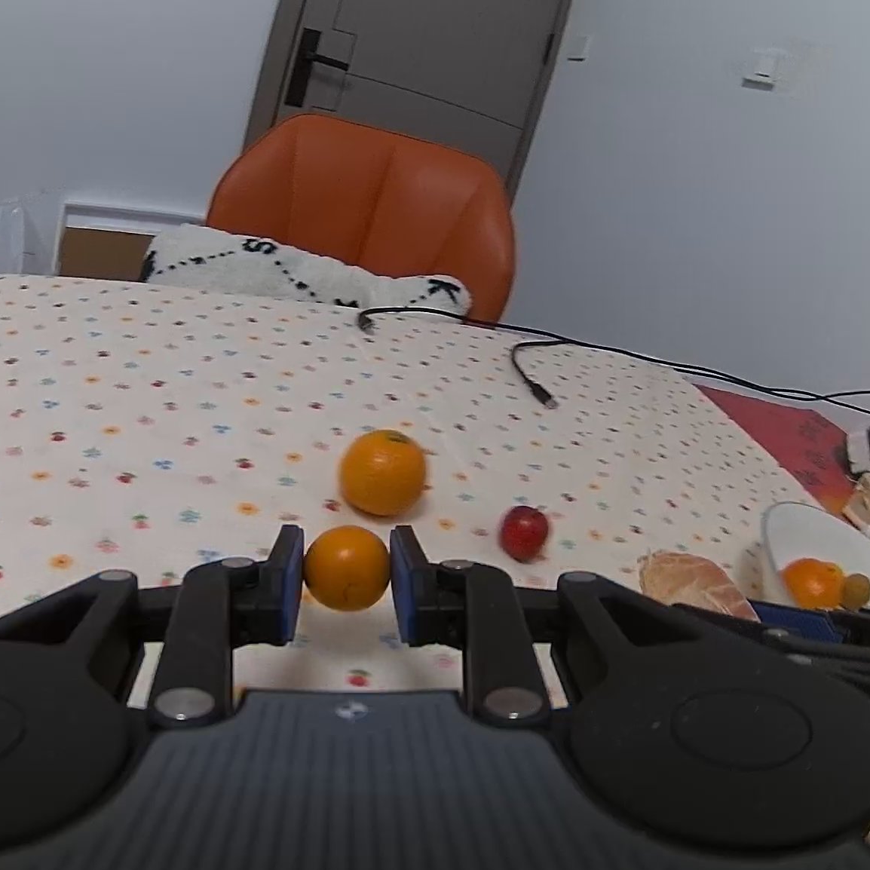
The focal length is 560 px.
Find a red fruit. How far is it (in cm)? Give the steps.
Location: (525, 527)
Edge pixels: (512, 558), (533, 508)
Size in the image = sqrt((533 - 512)^2 + (558 - 508)^2) = 54 px
Actual size ≈ 2.5 cm
Depth = focal length * actual size / size in the image = 560 * 2.5 / 54 = 25.9 cm
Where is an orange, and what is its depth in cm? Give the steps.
Location: (382, 469)
Edge pixels: (339, 473), (425, 473)
Size in the image = 425 - 339 = 86 px
Actual size ≈ 3.7 cm
Depth = focal length * actual size / size in the image = 560 * 3.7 / 86 = 24.1 cm
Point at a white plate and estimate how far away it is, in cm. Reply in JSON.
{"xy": [797, 530], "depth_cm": 27.0}
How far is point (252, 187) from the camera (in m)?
0.806
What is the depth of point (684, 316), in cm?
107.9
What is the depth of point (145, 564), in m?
0.188
